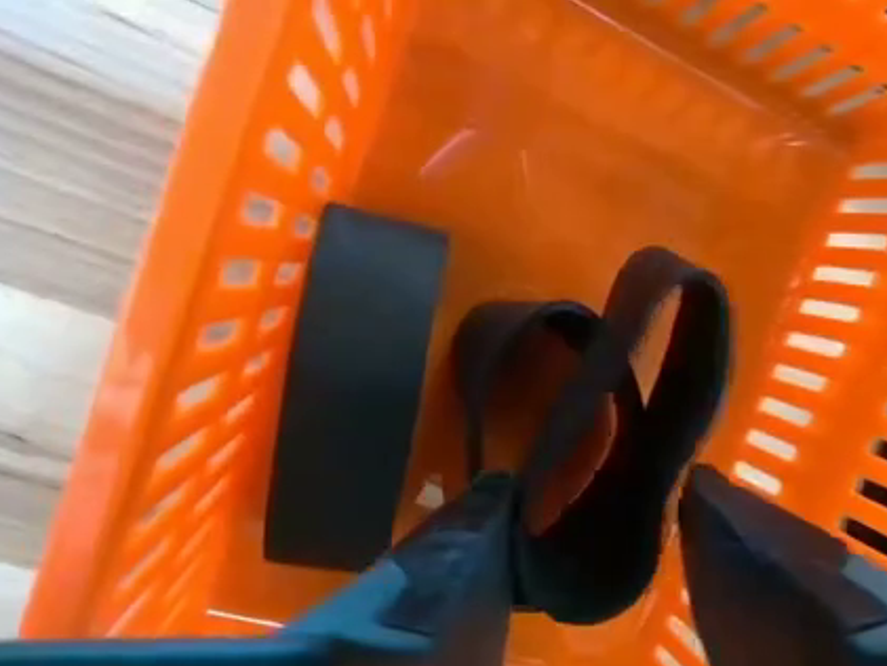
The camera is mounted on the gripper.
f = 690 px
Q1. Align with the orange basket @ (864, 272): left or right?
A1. Right

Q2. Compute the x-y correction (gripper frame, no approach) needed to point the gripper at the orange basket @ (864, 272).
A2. 5.0 cm to the right, 2.9 cm up

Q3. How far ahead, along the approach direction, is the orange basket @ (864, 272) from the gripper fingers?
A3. Roughly 3.0 cm

